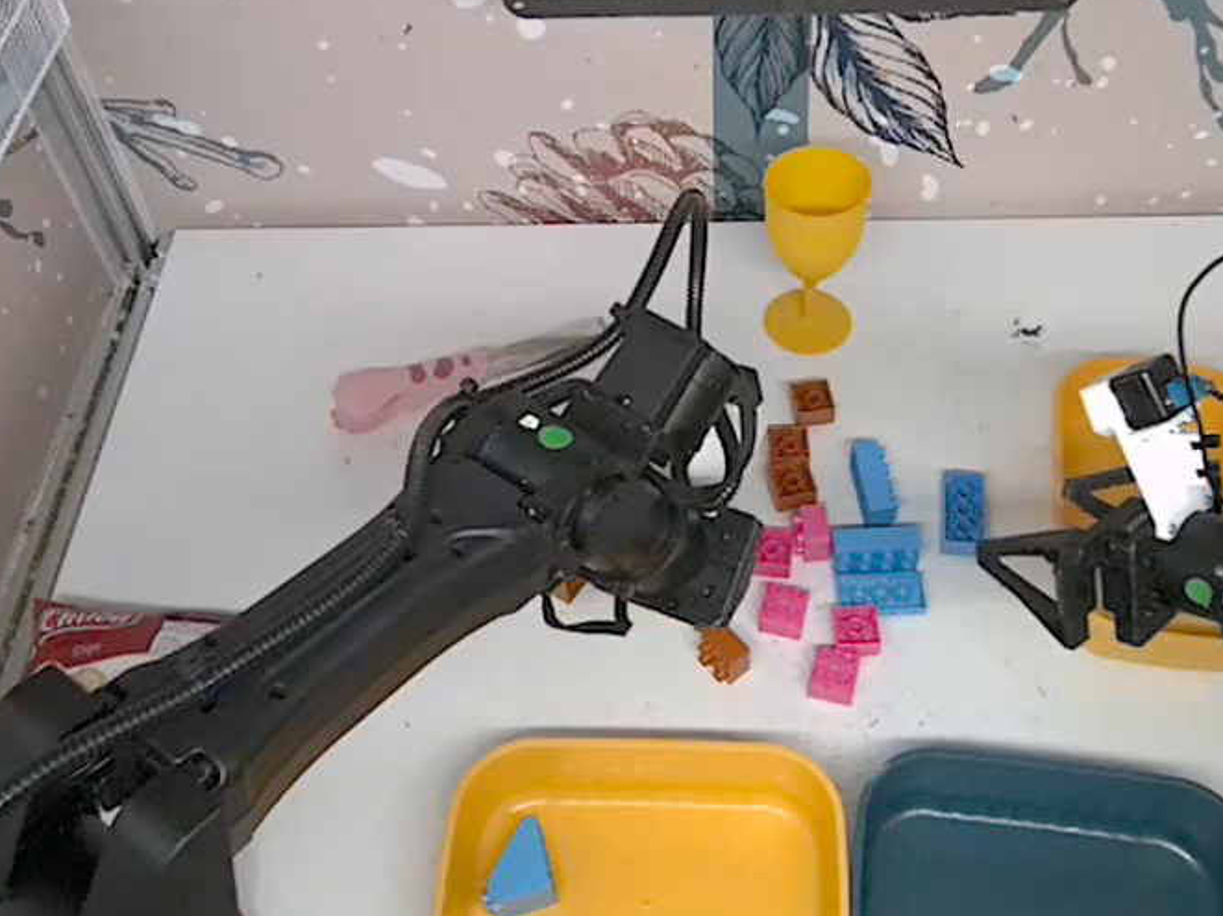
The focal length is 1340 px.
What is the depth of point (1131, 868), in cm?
86.9
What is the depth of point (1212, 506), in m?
0.764
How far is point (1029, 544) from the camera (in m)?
0.743
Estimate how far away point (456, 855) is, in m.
0.817
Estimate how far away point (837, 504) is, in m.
1.051
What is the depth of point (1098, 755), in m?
0.934
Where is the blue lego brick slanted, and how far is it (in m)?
(522, 881), 0.844 m
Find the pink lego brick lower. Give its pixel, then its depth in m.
(783, 609), 0.976 m
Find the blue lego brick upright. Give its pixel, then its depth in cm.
(876, 476), 105.6 cm
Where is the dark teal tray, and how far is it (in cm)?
(1029, 903), 84.6 cm
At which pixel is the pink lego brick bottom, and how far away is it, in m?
(831, 678), 0.943 m
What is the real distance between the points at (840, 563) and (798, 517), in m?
0.048
